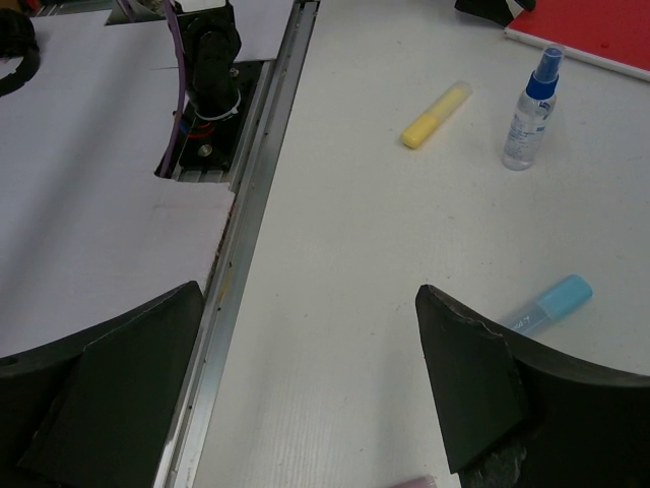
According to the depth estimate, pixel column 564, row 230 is thirty-eight centimetres from the camera.
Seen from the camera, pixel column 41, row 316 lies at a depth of forty-three centimetres.
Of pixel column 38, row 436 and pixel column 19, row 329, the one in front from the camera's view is pixel column 38, row 436.
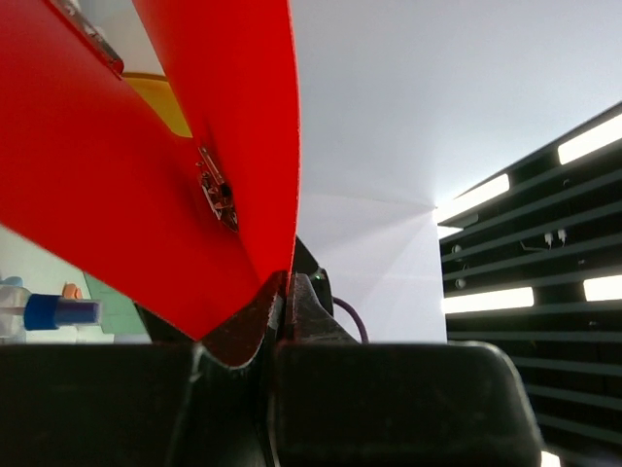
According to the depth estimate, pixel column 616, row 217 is one hundred eighty-two centimetres from the camera.
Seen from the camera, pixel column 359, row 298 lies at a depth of one hundred fourteen centimetres.
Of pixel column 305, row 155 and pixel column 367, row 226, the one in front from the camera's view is pixel column 305, row 155.
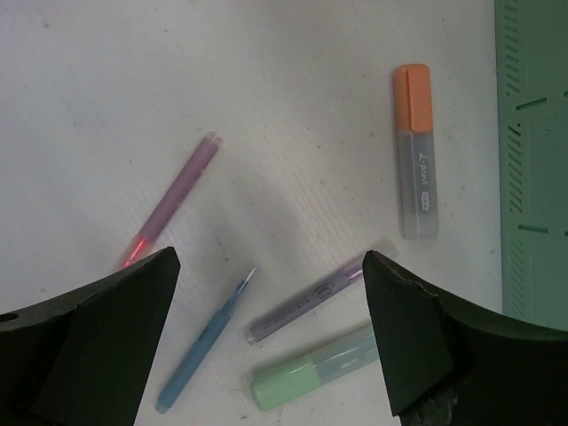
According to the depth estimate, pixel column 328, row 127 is twenty-four centimetres from the camera.
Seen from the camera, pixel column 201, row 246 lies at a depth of twenty-three centimetres.
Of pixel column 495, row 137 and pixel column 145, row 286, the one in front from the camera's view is pixel column 145, row 286.
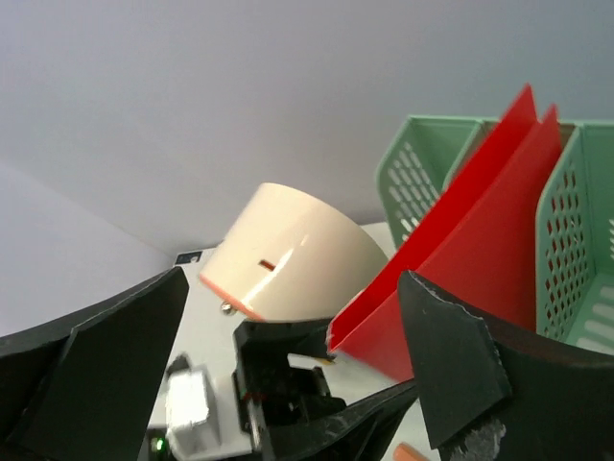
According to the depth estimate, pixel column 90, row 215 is ninety-three centimetres from the camera.
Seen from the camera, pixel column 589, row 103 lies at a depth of forty-three centimetres.
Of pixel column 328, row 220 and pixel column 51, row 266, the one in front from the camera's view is pixel column 328, row 220.
